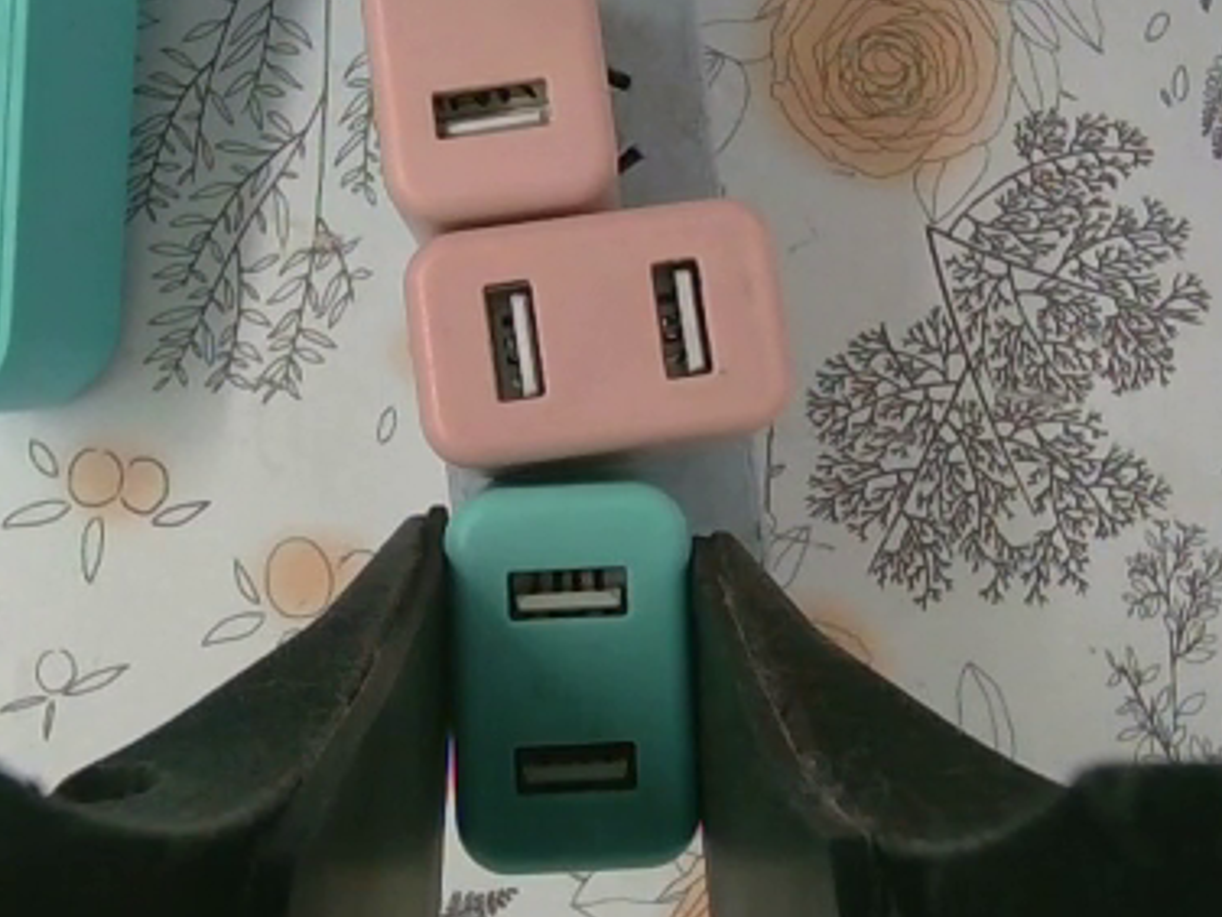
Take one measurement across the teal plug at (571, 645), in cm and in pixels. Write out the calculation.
Physical size ≈ 3.9 cm
Edge pixels: (566, 482), (578, 868)
Size in the image = √((578 - 566)² + (868 - 482)²) = 386 px
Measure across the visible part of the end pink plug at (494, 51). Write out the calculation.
Physical size ≈ 2.5 cm
Edge pixels: (374, 66), (600, 38)
Size in the image = √((600 - 374)² + (66 - 38)²) = 228 px
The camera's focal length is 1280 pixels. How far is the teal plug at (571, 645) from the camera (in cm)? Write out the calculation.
Distance = focal length × physical size / size in the image = 1280 × 3.9 / 386 = 12.9 cm
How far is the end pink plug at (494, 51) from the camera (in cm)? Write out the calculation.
Distance = focal length × physical size / size in the image = 1280 × 2.5 / 228 = 14.0 cm
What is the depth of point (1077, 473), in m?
0.210
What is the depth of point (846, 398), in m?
0.210
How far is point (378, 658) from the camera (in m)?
0.101
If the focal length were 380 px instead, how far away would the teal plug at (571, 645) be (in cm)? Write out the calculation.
Distance = focal length × physical size / size in the image = 380 × 3.9 / 386 = 3.8 cm
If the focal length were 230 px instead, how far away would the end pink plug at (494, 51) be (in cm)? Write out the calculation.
Distance = focal length × physical size / size in the image = 230 × 2.5 / 228 = 2.5 cm
